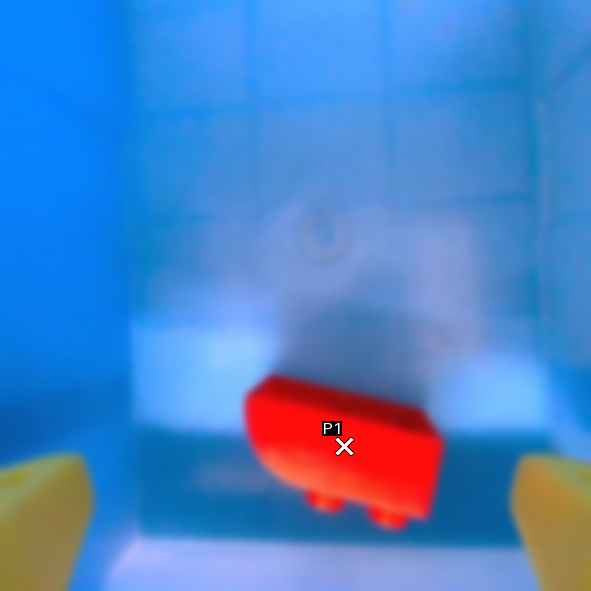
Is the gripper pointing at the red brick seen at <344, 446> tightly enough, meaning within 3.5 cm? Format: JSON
{"answer": true}
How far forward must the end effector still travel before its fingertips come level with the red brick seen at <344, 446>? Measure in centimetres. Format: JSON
{"answer_cm": 2.5}
